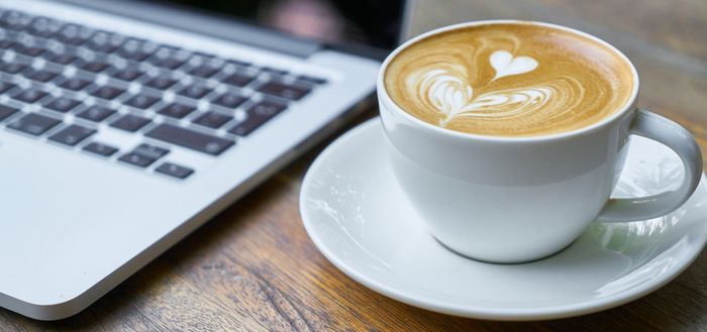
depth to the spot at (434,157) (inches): 16
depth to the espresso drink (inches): 17
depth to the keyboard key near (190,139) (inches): 20
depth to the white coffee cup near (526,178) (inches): 15
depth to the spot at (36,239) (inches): 17
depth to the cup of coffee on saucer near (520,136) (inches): 15
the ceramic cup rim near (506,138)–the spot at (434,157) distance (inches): 1
